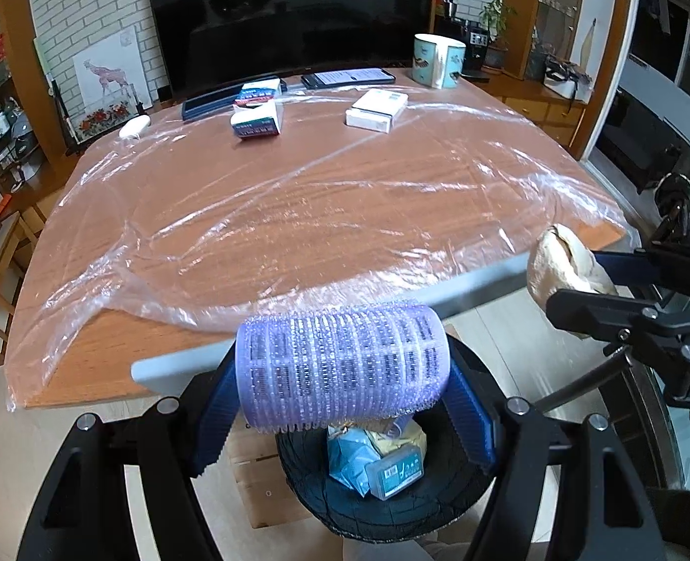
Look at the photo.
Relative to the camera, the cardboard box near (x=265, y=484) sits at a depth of 0.419 meters.
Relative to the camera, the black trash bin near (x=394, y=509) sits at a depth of 0.287 meters.
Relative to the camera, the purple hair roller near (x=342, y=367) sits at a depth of 0.091 meters.
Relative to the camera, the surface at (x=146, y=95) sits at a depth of 1.147 meters.
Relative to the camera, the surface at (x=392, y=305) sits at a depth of 0.111 meters.
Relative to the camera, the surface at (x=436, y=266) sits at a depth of 0.205 meters.
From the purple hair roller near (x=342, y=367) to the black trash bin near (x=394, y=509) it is 0.321 meters.
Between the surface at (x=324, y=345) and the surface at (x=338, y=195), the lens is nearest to the surface at (x=324, y=345).
